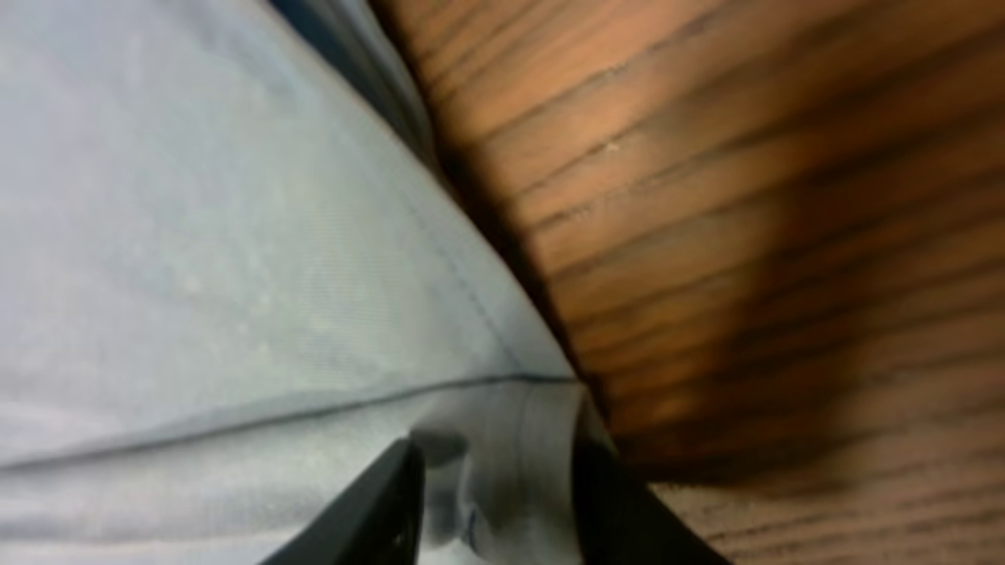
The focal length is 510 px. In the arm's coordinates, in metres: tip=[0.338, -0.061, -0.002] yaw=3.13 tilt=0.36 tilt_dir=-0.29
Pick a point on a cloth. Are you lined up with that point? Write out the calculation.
Cloth: pixel (267, 313)
Where the gripper would land: (496, 467)
Error right in the image ≈ -0.055 m
Error up in the image ≈ 0.021 m
Image right, in the arm's axes = (cos(yaw), sin(yaw)) = (cos(3.13), sin(3.13)) = (-1.000, 0.012)
Image up, in the arm's axes = (-sin(yaw), cos(yaw)) = (-0.012, -1.000)
Move = error right * image right + error up * image up = -0.055 * (-1.000, 0.012) + 0.021 * (-0.012, -1.000) = (0.055, -0.022) m
Target = tip + move = (0.338, -0.061) + (0.055, -0.022) = (0.393, -0.083) m
Length of the move = sqrt(0.055^2 + (-0.022)^2) = 0.059 m
Lined up (within 0.02 m)? 0.059 >= 0.02, so no
